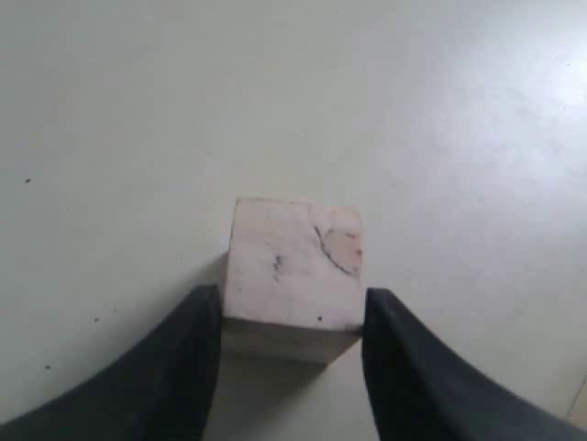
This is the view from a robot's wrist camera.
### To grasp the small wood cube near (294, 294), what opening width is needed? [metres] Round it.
0.03 metres

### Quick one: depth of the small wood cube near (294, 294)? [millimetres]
112 millimetres

